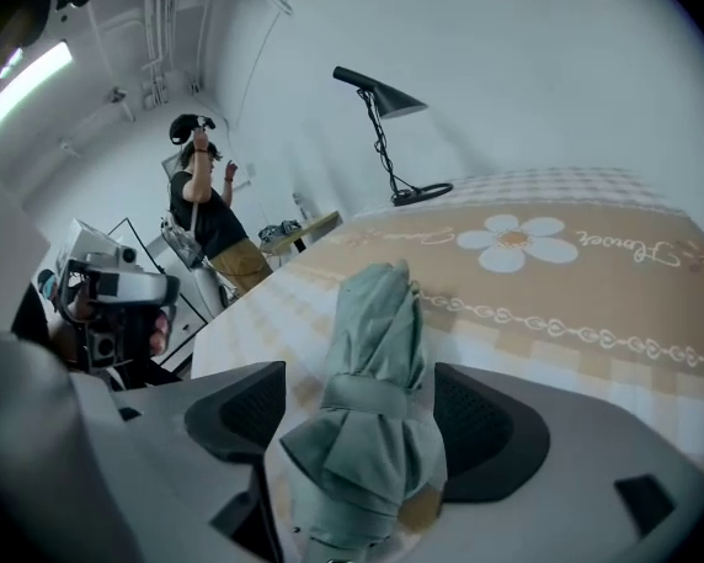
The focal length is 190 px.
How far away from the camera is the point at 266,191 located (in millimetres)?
1893

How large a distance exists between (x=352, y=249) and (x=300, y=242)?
121.7cm

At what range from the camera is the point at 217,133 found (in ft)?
5.281

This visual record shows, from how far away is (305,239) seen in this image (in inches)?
63.32

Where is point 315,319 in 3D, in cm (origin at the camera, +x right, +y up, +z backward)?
(-5.6, -5.9, -28.2)

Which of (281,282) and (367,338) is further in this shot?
(281,282)

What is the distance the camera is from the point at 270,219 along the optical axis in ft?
7.259

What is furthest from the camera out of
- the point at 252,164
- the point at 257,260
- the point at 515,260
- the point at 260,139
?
the point at 252,164

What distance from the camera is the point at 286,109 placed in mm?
980

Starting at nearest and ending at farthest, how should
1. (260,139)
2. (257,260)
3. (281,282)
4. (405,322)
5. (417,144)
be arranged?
1. (405,322)
2. (281,282)
3. (417,144)
4. (257,260)
5. (260,139)

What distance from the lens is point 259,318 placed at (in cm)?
37.4

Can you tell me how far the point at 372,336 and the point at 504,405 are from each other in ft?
0.305

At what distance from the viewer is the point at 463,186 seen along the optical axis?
19.48 inches

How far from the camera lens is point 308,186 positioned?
138.1 cm

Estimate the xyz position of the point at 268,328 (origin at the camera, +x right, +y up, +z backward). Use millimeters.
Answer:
(-153, -87, -322)

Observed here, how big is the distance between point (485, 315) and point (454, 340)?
0.042 meters

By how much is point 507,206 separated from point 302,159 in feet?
4.591

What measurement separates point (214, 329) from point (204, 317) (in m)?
2.705

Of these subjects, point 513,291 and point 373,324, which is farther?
point 513,291

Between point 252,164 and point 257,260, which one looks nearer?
point 257,260

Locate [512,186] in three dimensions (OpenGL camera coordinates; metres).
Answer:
(0.406, 0.235, -0.345)

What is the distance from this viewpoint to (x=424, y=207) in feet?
1.592

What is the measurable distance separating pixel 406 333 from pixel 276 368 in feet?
0.269
